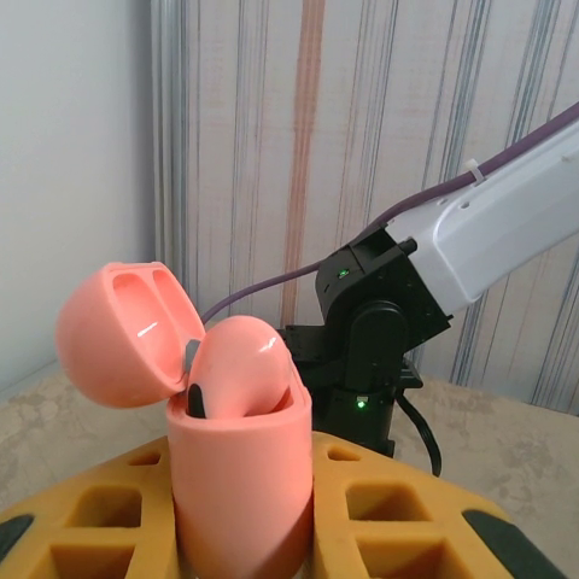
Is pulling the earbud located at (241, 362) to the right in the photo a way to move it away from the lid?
Yes

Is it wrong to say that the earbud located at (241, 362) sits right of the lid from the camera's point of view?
No

